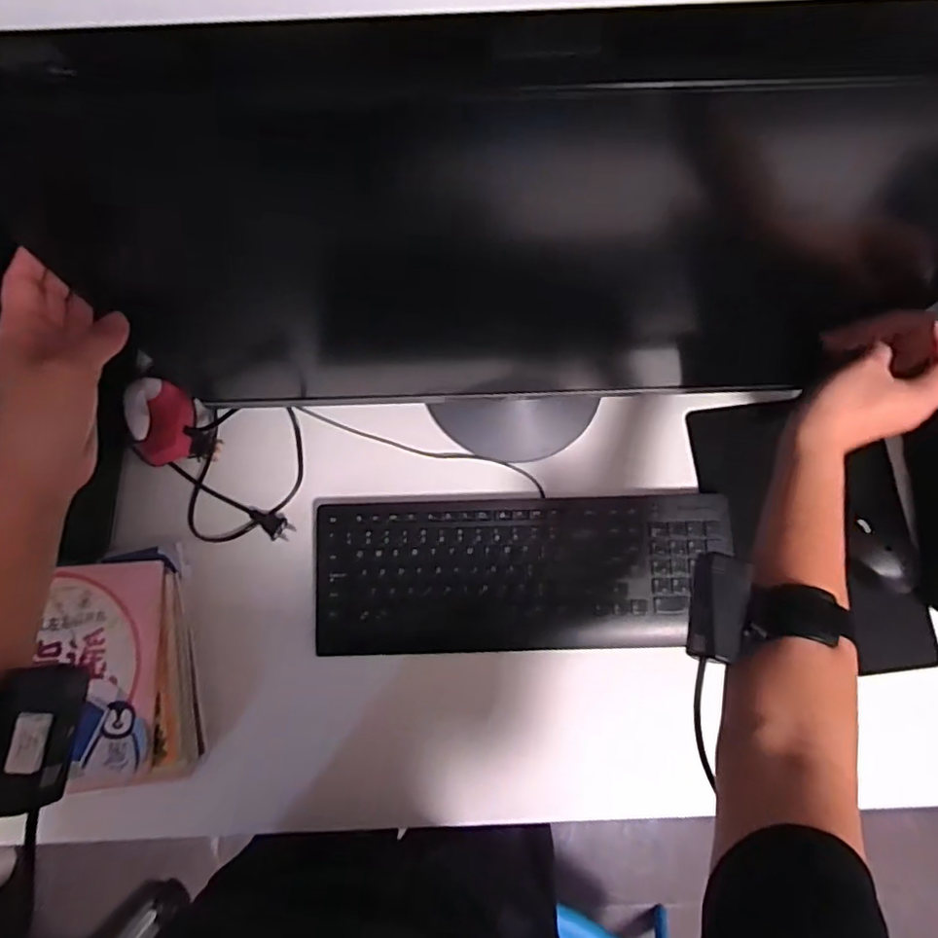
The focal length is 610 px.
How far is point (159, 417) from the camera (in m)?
0.590
